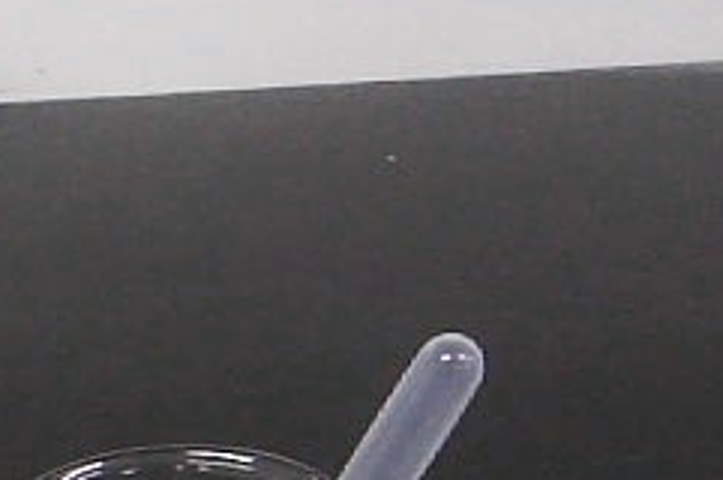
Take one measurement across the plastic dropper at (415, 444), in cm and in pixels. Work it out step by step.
Actual size ≈ 1.2 cm
Opposite edges: (376, 419), (437, 458)
Size in the image = sqrt((437 - 376)^2 + (458 - 419)^2) = 72 px
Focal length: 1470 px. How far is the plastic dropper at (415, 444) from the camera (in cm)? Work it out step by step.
Depth = focal length * actual size / size in the image = 1470 * 1.2 / 72 = 24.5 cm
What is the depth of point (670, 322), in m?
0.535
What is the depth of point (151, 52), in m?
0.834
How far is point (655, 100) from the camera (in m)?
0.767
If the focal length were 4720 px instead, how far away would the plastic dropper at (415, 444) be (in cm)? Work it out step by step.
Depth = focal length * actual size / size in the image = 4720 * 1.2 / 72 = 78.7 cm
